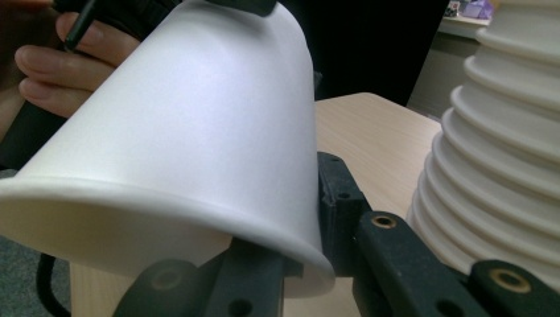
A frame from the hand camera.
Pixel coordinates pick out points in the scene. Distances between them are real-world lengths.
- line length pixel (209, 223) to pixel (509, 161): 10.6 centimeters.
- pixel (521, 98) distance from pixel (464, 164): 3.3 centimeters.
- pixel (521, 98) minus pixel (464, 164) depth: -2.3 centimeters.
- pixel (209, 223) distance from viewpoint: 5.7 centimeters.
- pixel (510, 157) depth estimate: 10.1 centimeters.
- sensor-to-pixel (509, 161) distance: 10.1 centimeters.
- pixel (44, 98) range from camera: 13.1 centimeters.
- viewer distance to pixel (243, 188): 6.4 centimeters.
